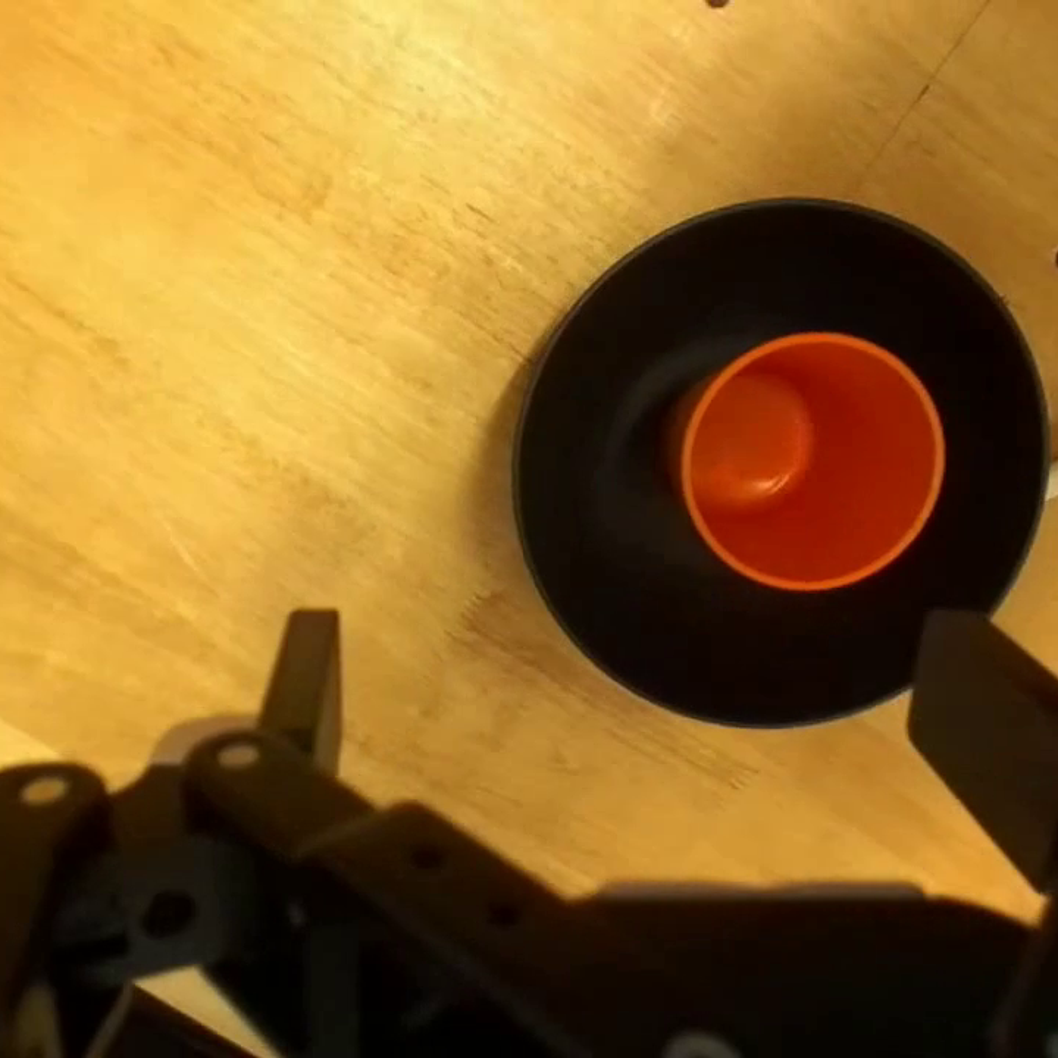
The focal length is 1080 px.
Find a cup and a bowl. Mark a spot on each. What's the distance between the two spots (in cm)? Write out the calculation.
Cup: pixel (813, 462), depth ≈ 39.8 cm
Bowl: pixel (620, 588), depth ≈ 39.5 cm
Offset across the image ≈ 8.5 cm
Depth offset = 39.8 − 39.5 = 0.3 cm
Straight-line distance = √(offset across the image² + depth offset²) = √(8.5² + 0.3²) = 8.5 cm
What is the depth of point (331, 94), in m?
0.386
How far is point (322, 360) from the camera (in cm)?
40.4
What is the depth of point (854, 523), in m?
0.365
